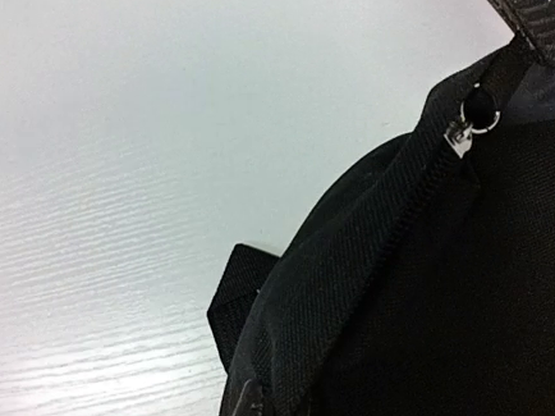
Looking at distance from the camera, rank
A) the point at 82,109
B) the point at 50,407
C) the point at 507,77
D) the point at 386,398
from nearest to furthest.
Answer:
the point at 507,77, the point at 386,398, the point at 50,407, the point at 82,109

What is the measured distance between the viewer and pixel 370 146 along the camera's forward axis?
0.751 ft

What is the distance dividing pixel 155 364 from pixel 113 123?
0.133 meters

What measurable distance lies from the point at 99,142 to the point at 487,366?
223mm

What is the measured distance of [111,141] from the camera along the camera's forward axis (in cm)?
23.3

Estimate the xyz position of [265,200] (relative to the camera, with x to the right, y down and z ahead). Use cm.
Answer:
(-0.6, -0.4, 22.4)

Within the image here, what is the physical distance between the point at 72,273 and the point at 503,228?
0.683ft

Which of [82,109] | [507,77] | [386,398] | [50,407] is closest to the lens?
[507,77]

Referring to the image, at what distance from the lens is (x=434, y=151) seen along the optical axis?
98 mm

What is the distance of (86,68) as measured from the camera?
0.244 m

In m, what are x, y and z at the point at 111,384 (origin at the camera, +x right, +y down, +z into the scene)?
(-0.085, 0.092, 0.205)

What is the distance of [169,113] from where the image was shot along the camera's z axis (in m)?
0.236

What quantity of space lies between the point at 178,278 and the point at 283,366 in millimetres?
139

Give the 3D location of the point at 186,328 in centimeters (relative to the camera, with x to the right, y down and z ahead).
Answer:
(-4.5, 6.0, 21.1)

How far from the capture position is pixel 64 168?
9.06 inches

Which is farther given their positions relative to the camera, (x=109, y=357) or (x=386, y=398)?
(x=109, y=357)

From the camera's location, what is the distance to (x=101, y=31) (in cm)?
25.0

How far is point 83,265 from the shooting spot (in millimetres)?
218

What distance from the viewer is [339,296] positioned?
0.093m

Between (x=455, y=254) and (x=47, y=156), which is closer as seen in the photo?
(x=455, y=254)

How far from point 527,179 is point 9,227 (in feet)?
0.862

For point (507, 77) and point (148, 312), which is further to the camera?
point (148, 312)

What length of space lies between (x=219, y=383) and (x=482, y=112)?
0.171 metres
